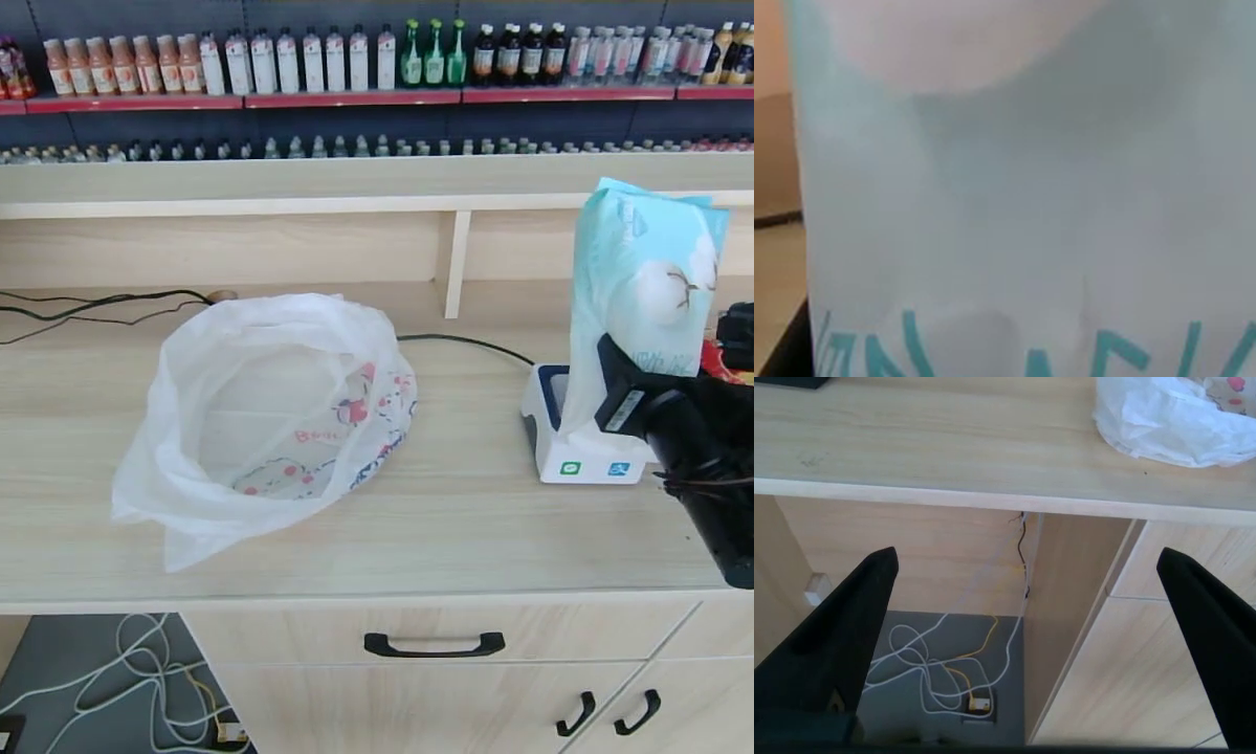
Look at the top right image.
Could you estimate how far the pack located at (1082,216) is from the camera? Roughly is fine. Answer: Its depth is about 3in.
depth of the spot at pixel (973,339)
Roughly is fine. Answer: It's about 3in away.
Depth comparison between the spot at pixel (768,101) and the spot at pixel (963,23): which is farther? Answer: I think the spot at pixel (768,101).
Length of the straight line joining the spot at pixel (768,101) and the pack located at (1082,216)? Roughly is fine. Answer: Roughly 19in in a straight line.
